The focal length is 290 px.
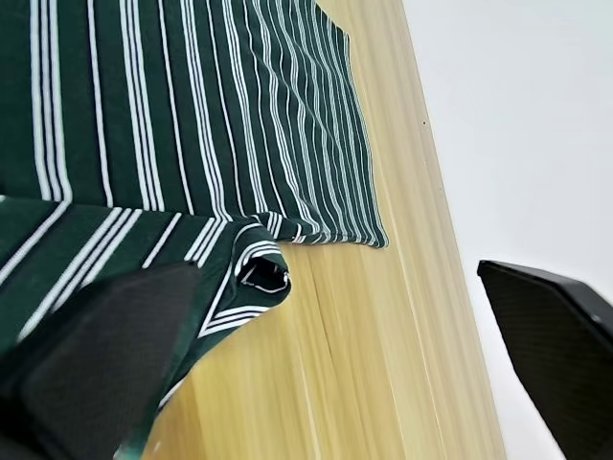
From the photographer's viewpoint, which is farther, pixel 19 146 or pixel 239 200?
pixel 239 200

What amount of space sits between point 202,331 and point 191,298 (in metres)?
0.058

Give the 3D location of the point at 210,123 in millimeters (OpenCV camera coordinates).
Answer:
(-65, -80, 191)

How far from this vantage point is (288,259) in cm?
22.7

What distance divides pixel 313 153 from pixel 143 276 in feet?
0.809

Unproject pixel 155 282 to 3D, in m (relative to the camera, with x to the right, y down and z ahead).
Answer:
(-0.039, 0.009, 0.073)

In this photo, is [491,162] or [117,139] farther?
[491,162]

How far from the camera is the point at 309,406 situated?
0.686ft

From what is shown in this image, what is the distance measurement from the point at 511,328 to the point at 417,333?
0.343 metres

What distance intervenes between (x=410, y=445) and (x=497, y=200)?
49.5 centimetres

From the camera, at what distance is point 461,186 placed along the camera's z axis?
0.622 meters

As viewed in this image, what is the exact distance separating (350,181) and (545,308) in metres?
0.288

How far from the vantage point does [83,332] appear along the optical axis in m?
0.054

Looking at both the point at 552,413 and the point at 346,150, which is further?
the point at 346,150

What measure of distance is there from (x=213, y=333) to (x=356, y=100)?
14.86 inches

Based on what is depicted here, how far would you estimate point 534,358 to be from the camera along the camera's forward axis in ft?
0.234

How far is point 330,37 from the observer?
1.240ft

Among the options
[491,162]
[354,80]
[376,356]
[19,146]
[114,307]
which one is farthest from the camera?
[491,162]

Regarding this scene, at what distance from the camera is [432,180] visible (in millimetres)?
594

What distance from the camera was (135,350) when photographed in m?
0.067

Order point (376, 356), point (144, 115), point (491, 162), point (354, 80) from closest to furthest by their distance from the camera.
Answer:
point (144, 115) → point (376, 356) → point (354, 80) → point (491, 162)

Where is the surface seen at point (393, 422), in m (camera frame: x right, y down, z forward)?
(0.085, 0.181, 0.298)

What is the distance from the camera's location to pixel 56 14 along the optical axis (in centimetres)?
12.7
